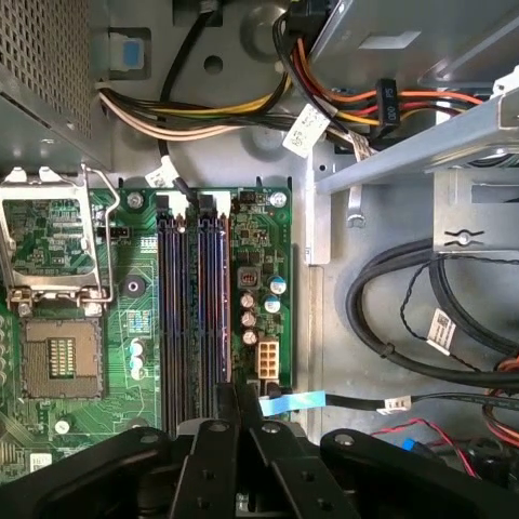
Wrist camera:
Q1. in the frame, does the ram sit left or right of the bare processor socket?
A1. right

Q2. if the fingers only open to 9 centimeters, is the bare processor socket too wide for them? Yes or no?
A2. no

